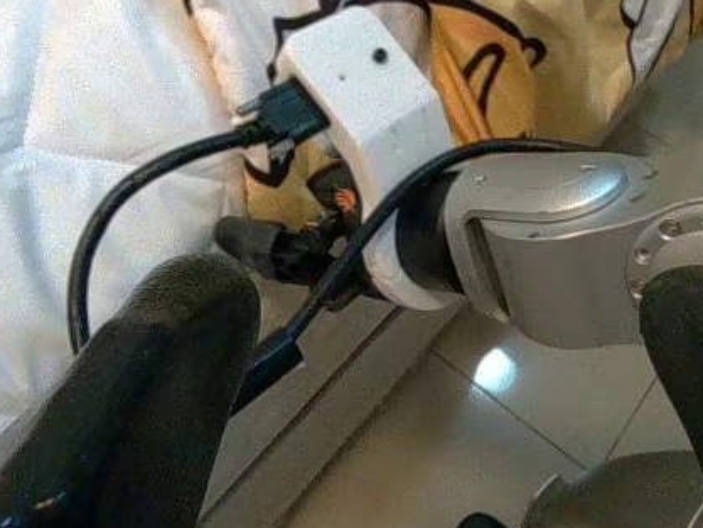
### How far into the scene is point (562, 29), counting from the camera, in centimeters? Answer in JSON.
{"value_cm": 37.1}

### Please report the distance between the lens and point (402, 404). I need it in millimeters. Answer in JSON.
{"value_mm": 851}

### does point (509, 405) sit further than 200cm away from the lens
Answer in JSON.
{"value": false}

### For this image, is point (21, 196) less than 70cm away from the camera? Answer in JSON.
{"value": true}

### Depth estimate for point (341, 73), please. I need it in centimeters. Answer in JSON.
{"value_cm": 23.3}

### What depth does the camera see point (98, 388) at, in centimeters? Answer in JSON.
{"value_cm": 6.9}

